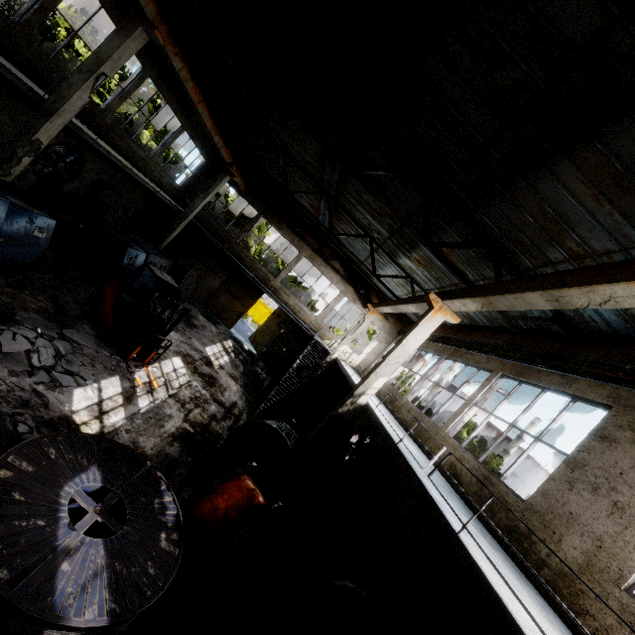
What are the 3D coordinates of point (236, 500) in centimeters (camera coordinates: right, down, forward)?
(-132, 298, 518)

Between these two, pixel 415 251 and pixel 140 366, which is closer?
pixel 140 366

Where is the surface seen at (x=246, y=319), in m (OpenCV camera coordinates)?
(-7.83, 0.27, 35.06)

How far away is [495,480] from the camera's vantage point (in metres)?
7.22

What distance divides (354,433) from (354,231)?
10.4 metres

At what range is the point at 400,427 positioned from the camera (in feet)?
38.8

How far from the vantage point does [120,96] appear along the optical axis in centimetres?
1369

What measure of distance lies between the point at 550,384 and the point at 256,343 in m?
19.3

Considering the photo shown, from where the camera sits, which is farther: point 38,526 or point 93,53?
point 93,53

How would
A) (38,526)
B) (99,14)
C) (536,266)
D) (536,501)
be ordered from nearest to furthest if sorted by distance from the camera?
(38,526) → (536,501) → (536,266) → (99,14)

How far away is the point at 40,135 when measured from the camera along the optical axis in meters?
9.32

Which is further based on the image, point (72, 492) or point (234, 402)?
point (234, 402)

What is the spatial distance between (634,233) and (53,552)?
28.9ft

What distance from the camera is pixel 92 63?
9227mm

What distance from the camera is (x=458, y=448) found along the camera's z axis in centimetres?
896

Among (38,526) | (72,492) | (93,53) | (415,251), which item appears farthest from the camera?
(415,251)

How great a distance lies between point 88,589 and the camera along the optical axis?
270 cm

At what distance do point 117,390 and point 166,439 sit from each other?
1762 mm

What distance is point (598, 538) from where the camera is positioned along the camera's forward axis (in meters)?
4.95

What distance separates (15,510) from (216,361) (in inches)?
511

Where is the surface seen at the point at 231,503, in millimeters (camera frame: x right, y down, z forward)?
(-1382, 2996, 5113)

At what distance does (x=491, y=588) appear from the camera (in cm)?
314

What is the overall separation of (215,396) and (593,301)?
11498 millimetres
